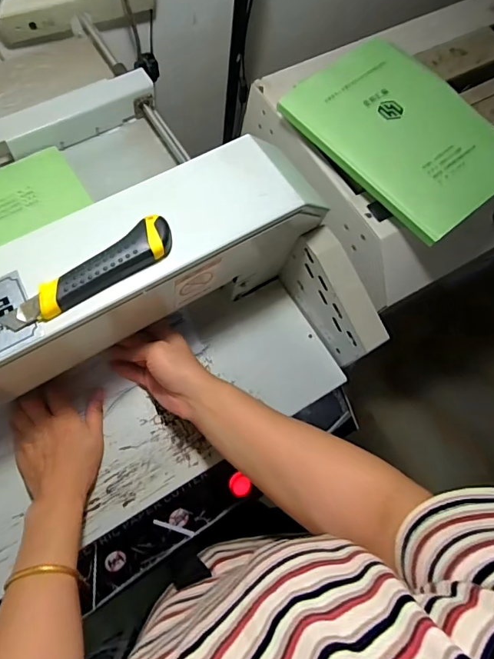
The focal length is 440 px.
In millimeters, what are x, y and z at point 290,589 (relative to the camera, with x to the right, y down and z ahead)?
(21, 142, 289)

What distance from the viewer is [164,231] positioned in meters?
0.38

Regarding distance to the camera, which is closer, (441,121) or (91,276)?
(91,276)

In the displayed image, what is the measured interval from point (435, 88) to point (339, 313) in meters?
0.41

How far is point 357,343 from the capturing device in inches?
21.40

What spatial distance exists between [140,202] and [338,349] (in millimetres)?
313

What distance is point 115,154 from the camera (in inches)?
24.99

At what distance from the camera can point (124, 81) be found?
1.982 ft

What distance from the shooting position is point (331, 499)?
0.41 metres

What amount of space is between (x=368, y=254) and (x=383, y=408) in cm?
93.6

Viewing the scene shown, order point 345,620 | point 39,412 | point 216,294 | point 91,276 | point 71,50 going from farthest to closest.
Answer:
1. point 71,50
2. point 216,294
3. point 39,412
4. point 91,276
5. point 345,620

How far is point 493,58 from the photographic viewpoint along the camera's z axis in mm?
787

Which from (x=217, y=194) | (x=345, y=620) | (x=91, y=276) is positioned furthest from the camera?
(x=217, y=194)

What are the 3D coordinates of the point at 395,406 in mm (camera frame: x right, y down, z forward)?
(446, 212, 1531)

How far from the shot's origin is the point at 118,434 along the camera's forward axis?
52.8 centimetres

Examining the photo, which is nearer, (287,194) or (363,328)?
(287,194)

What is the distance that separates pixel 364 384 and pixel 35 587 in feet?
4.12

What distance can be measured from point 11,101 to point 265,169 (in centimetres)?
50.3

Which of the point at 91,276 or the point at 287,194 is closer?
the point at 91,276

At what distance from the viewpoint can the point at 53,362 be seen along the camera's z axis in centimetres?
46.7

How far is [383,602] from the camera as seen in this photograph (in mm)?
258

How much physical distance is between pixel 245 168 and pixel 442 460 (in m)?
1.38

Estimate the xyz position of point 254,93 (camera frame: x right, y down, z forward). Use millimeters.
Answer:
(14, -415, 712)
